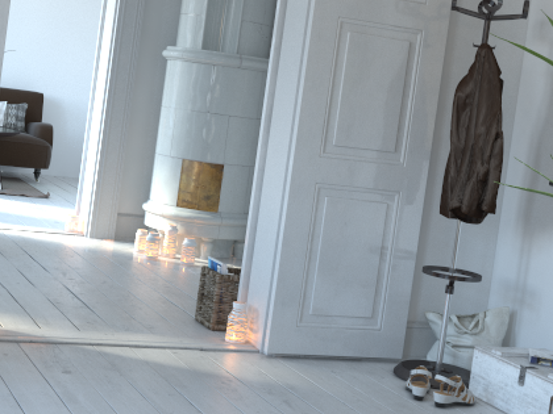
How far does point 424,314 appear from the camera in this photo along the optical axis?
5398mm

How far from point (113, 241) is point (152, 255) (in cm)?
69

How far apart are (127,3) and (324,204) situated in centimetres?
319

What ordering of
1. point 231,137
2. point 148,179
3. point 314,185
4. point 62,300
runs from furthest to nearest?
point 148,179, point 231,137, point 62,300, point 314,185

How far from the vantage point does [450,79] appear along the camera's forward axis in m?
5.32

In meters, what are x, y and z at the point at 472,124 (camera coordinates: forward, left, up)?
(4.89, -0.81, 0.35)

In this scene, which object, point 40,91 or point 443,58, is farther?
point 40,91

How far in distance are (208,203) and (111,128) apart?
0.87m

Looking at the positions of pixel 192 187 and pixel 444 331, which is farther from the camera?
pixel 192 187

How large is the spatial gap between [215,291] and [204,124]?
7.35 feet

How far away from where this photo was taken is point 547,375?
4.53 meters

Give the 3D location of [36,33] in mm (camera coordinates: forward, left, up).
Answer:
(11469, 2397, 1732)

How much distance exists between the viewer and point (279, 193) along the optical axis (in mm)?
5078

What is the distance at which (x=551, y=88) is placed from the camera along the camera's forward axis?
526cm

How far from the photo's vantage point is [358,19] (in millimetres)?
4989

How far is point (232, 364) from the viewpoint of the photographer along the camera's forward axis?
15.9ft

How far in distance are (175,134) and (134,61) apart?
634 millimetres

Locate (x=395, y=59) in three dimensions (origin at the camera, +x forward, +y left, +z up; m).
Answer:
(5.09, -0.52, 0.64)

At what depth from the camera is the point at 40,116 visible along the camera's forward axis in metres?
11.3

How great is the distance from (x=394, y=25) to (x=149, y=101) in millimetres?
3161

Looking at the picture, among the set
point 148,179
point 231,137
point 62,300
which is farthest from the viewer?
point 148,179

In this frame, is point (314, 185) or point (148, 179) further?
point (148, 179)
